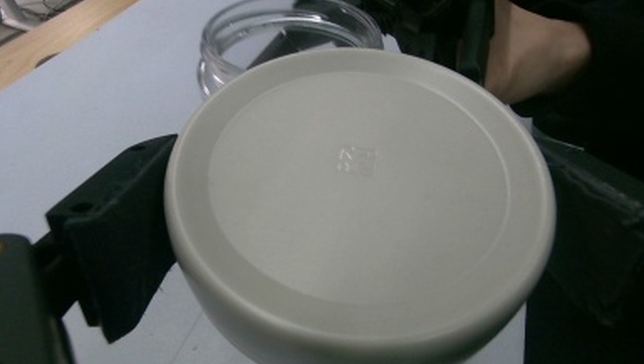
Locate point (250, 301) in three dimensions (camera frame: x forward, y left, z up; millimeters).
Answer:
(61, 12, -20)

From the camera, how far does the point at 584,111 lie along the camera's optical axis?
25.6 cm

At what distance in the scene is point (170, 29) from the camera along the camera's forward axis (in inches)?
17.42

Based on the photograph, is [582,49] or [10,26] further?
[10,26]

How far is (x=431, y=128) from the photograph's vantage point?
85 millimetres

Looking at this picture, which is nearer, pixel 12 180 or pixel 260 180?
pixel 260 180

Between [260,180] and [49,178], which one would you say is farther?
[49,178]

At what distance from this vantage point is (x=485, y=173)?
0.254 ft

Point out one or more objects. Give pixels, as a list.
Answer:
- jar (285, 29)

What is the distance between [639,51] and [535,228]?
0.25 meters

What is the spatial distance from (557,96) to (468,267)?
239 millimetres

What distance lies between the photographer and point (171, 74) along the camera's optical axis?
0.39 meters

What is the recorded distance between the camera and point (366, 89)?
0.300 ft

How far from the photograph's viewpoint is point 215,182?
0.08 m

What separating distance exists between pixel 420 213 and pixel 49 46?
0.54 meters

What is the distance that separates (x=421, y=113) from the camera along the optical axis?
0.09m

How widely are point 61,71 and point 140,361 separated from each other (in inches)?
12.71

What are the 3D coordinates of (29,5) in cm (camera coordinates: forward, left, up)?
(155.6, 123.2, 74.2)
